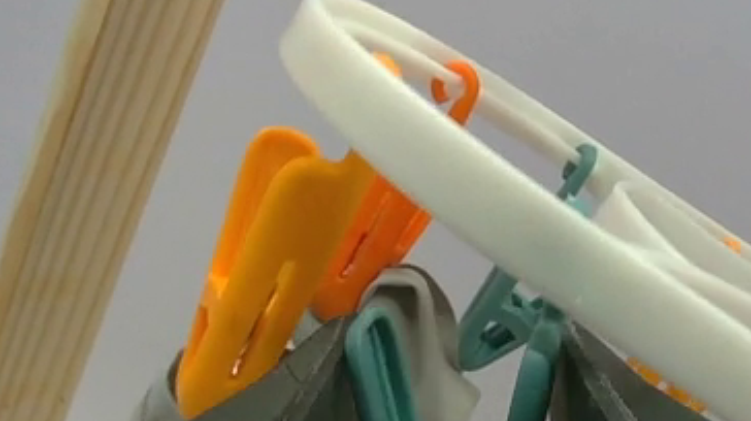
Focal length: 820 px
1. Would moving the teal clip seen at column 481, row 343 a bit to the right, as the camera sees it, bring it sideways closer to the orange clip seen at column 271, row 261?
No
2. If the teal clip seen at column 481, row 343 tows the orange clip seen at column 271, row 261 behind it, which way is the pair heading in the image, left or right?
Right
